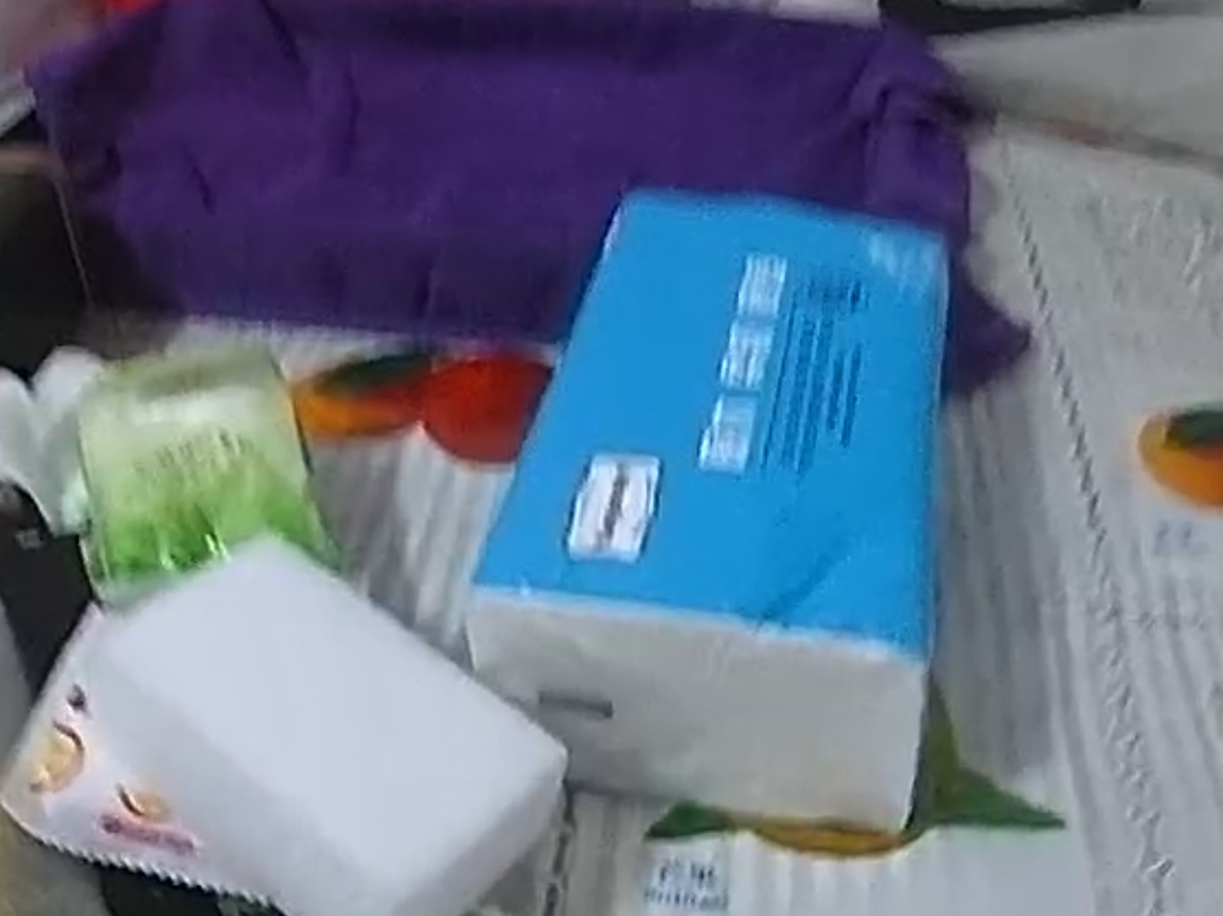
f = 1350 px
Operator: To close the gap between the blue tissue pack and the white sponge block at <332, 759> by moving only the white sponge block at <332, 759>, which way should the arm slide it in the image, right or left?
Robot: right
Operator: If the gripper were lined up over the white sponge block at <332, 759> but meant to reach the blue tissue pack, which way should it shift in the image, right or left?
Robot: right
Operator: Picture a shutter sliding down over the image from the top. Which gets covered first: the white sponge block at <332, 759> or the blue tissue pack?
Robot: the blue tissue pack
